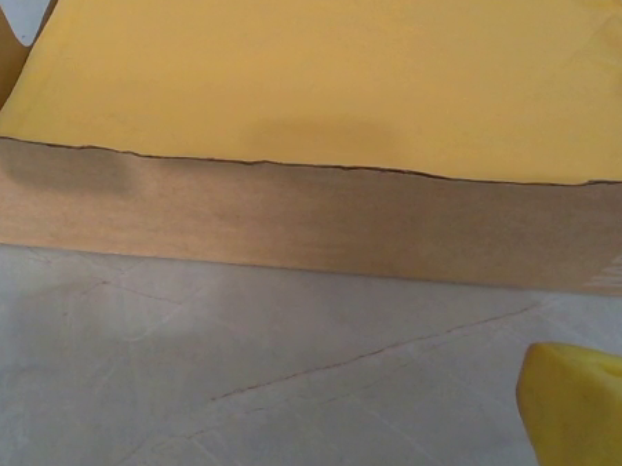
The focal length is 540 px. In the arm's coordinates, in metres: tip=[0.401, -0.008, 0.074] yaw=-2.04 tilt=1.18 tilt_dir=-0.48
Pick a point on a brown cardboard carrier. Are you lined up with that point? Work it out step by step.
Brown cardboard carrier: at (602, 237)
Going straight down, the gripper lands at: (235, 459)
Error right in the image ~ 0.093 m
Error up in the image ~ 0.044 m
Image right, in the arm's axes = (cos(yaw), sin(yaw)) = (cos(-2.04), sin(-2.04)) = (-0.452, -0.892)
Image up, in the arm's axes = (-sin(yaw), cos(yaw)) = (0.892, -0.452)
Move = error right * image right + error up * image up = 0.093 * (-0.452, -0.892) + 0.044 * (0.892, -0.452) = (-0.003, -0.103) m
Target = tip + move = (0.401, -0.008) + (-0.003, -0.103) = (0.398, -0.111) m
Distance to move = sqrt((-0.003)**2 + (-0.103)**2) = 0.103 m
Lined up (within 0.02 m)? 0.103 >= 0.02, so no
